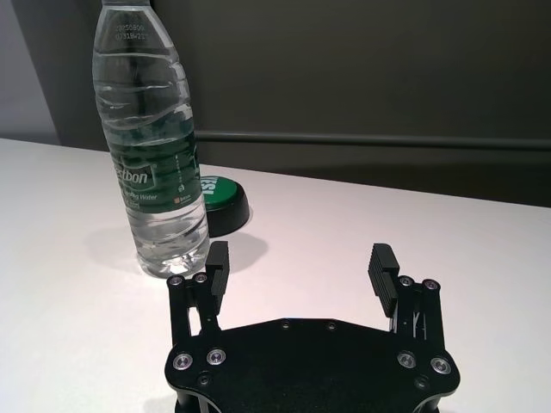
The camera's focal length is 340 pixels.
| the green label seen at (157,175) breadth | 5.7 cm |
